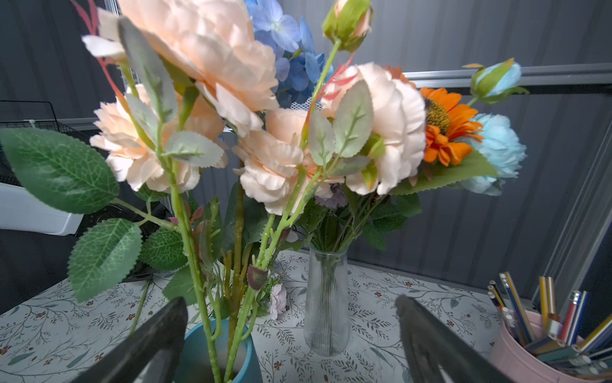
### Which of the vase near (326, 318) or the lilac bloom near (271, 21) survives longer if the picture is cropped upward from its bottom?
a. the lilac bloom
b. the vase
a

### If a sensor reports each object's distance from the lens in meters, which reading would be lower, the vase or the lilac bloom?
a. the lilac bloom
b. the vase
a

